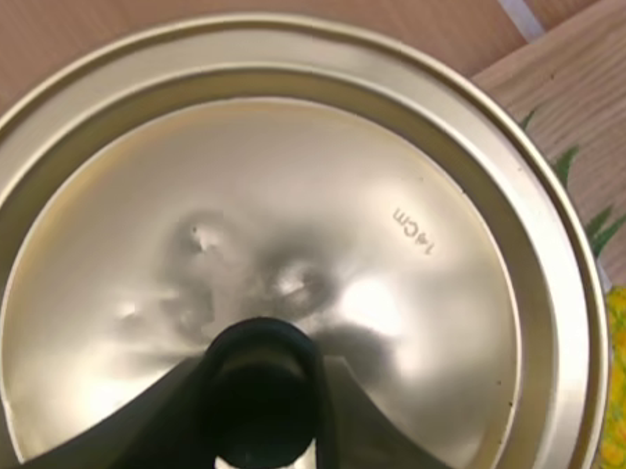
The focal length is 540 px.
Relative to the camera, is point (x=596, y=14) nearer than point (x=282, y=287)? True or false?
false
Can you tell how far the lid located at (x=424, y=260) is from the camera? Round it. Tell me briefly.
Close to 14 centimeters.
What's the camera depth reading for point (x=46, y=428)? Round it. Tell me briefly.
13 centimeters, roughly.
Say the depth of point (x=235, y=39). Round it. Tell me briefly.
Somewhere near 13 centimeters.
